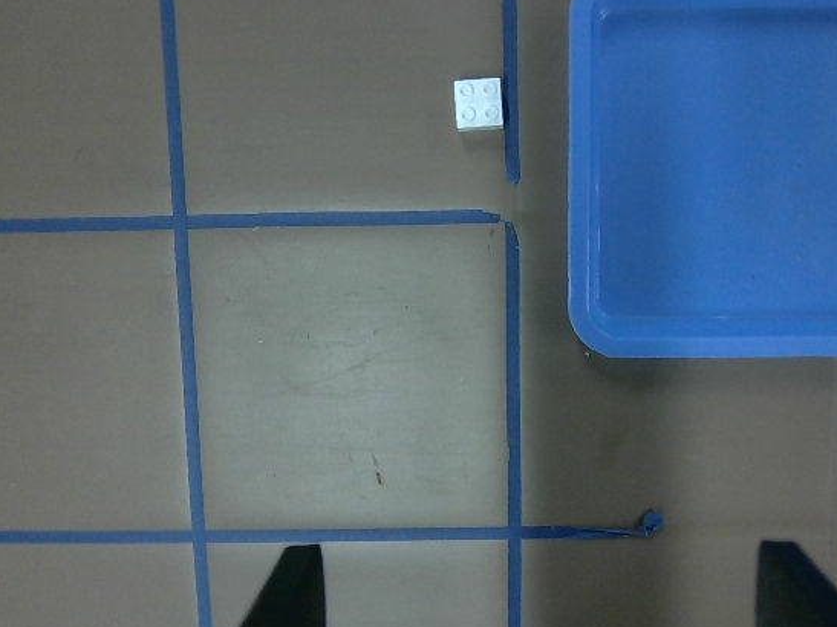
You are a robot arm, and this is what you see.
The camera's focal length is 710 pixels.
Q1. Do you know how far the fingertips are from the blue tray @ (771,109), in centimeters? Number only.
A1. 40.2

